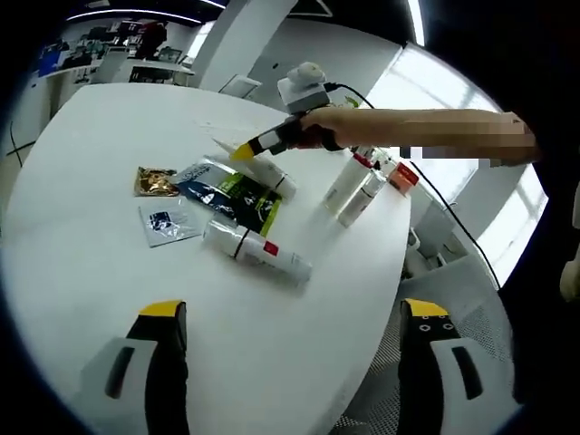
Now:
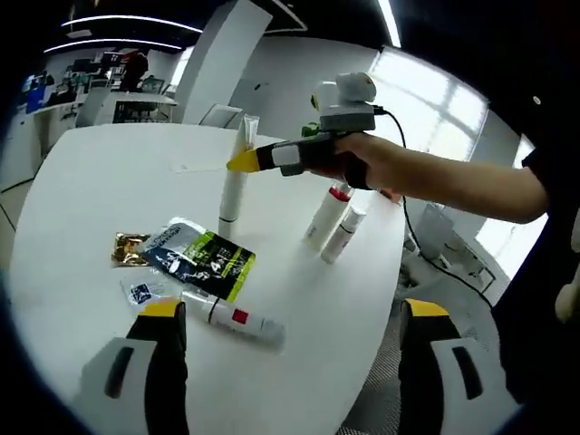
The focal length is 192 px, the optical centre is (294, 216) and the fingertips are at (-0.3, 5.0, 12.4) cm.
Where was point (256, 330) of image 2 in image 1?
[287, 264]
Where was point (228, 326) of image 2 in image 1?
[257, 258]
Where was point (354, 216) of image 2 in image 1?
[376, 181]
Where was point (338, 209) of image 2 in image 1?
[360, 174]
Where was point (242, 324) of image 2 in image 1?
[273, 256]
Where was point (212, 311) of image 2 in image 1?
[241, 242]
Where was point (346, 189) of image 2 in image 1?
[368, 156]
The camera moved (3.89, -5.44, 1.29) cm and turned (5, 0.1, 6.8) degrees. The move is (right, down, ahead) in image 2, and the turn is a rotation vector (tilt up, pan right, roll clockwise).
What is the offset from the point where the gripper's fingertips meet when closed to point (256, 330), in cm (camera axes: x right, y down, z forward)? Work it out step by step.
In image 1: (287, 264)
Lens distortion: too large to triangulate
Estimated depth ≈ 17.8 cm
Right of the camera ≈ -4.0 cm
Down from the camera ≈ 12.2 cm
Offset = (right, down, depth) − fingertips = (-4.0, 12.2, 17.8) − (-0.3, 5.0, 12.4) = (-3.7, 7.2, 5.4) cm
Would the fingertips close on that exact spot? no
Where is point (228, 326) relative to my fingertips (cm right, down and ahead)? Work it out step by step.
In image 1: (257, 258)
Lens distortion: too large to triangulate
Estimated depth ≈ 17.3 cm
Right of the camera ≈ -7.0 cm
Down from the camera ≈ 11.8 cm
Offset = (right, down, depth) − fingertips = (-7.0, 11.8, 17.3) − (-0.3, 5.0, 12.4) = (-6.7, 6.8, 4.9) cm
Would the fingertips close on that exact spot? no
